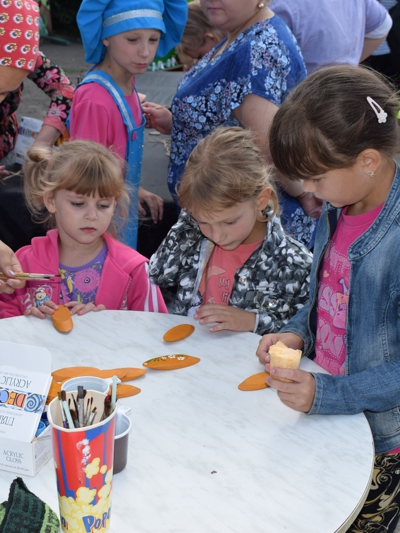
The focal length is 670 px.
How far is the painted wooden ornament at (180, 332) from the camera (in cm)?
183.3
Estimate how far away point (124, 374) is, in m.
1.615
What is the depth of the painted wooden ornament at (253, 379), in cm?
159.6
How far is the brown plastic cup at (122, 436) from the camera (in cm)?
128.6
